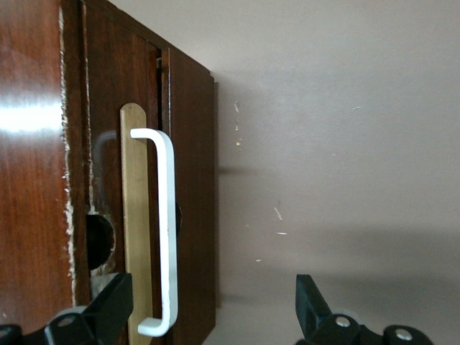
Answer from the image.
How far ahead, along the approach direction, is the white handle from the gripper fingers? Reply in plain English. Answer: Around 0.047 metres forward.
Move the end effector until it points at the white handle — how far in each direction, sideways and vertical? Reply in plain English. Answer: Move the gripper 0.052 metres to the left and 0.061 metres down.
